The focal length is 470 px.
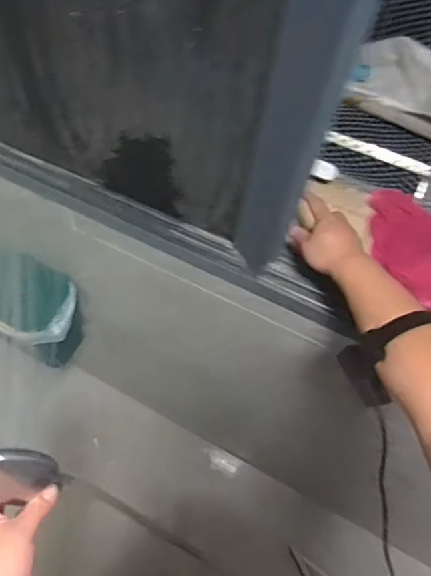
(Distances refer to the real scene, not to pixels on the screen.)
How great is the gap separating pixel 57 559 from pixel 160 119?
1325 millimetres

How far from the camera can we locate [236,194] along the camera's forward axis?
0.594m

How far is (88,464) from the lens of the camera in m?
1.511

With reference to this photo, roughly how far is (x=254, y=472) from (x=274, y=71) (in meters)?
1.334

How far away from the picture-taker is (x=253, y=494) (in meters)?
1.513

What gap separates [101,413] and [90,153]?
1095mm

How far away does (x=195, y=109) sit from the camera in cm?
51.5

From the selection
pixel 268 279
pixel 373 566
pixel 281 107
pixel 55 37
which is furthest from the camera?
pixel 373 566

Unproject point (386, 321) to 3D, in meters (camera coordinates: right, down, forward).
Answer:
(0.170, 0.035, 0.512)

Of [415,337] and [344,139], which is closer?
[415,337]

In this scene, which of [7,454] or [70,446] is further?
[70,446]

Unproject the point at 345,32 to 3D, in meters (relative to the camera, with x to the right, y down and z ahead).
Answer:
(0.102, -0.208, 0.407)

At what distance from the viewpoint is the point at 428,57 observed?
1085 millimetres

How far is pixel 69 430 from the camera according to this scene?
4.962 ft

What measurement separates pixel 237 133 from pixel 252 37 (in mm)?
105

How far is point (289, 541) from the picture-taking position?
146.8 centimetres

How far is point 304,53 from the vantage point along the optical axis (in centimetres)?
42.2

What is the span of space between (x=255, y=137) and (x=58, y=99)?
27.4cm

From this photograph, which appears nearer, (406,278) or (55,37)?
(55,37)

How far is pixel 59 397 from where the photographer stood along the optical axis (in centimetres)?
150.9

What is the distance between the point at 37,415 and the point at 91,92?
123.0 centimetres

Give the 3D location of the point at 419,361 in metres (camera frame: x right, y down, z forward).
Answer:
(0.185, 0.068, 0.467)

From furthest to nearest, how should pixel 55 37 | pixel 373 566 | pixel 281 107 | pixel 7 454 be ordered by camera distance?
pixel 373 566
pixel 55 37
pixel 281 107
pixel 7 454
